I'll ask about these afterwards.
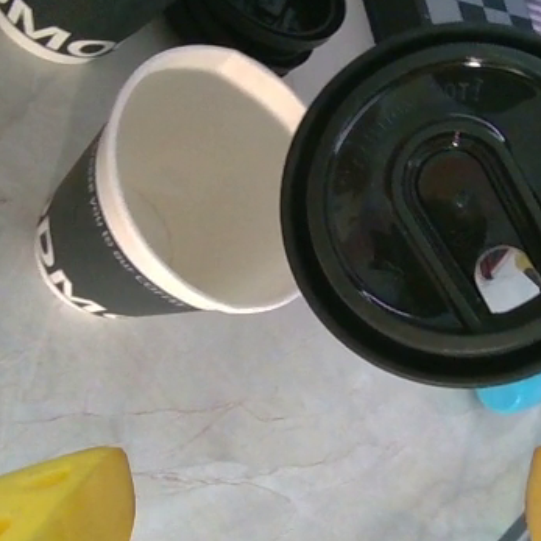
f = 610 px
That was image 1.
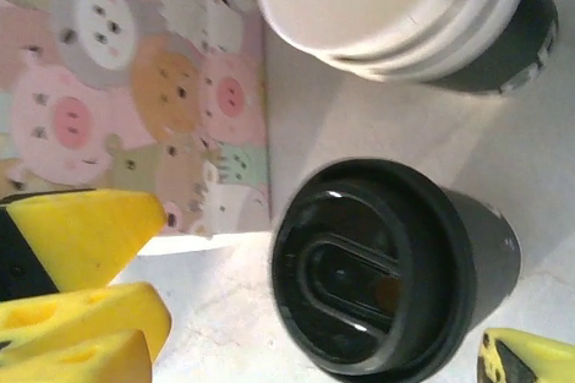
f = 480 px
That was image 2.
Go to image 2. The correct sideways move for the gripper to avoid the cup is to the left.
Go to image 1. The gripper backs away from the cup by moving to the right.
